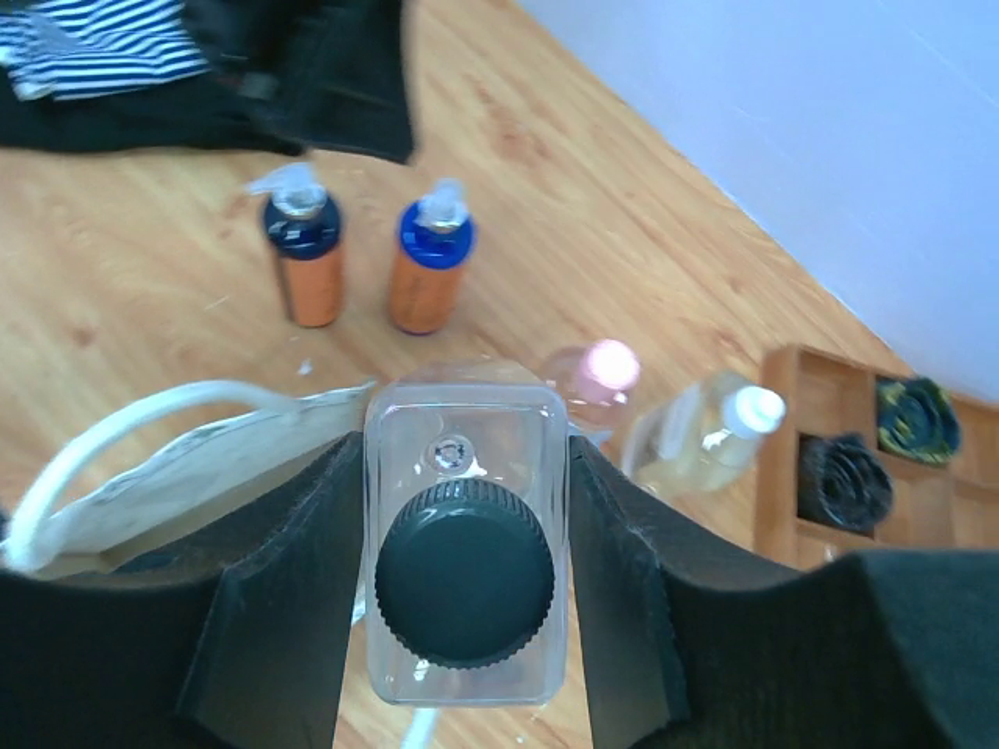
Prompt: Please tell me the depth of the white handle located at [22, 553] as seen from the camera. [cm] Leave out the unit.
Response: 24

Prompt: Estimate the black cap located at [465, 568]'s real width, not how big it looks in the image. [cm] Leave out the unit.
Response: 3

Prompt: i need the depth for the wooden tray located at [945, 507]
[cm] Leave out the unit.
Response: 57

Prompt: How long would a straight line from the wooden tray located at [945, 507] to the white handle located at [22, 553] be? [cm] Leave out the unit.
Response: 70

